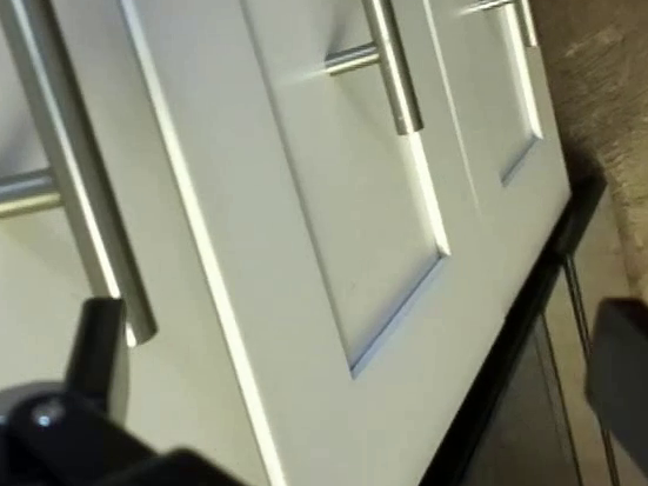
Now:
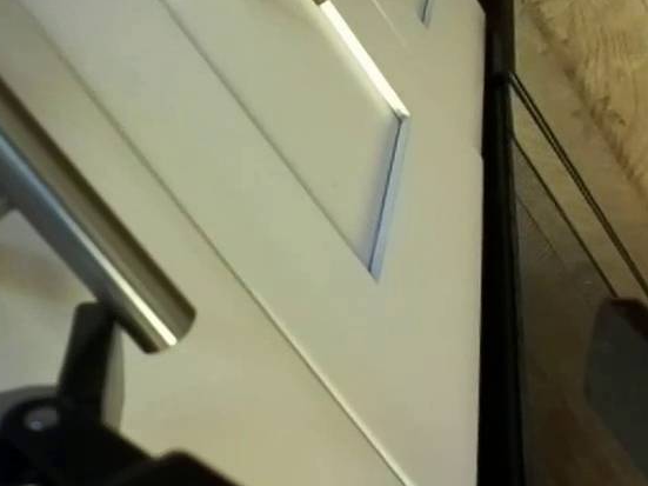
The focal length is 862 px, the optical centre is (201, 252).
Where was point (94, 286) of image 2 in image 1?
moved
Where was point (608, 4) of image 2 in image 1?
out of view
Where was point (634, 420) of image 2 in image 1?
on the gripper
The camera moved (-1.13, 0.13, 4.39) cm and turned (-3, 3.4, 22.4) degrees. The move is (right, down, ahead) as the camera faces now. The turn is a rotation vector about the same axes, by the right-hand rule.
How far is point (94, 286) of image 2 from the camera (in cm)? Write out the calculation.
Same point in image 1: it moved, so can't triangulate
Estimated depth ≈ 14.9 cm
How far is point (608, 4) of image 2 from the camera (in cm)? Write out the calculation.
Same point in image 1: out of view, so can't triangulate
Estimated depth ≈ 88.1 cm
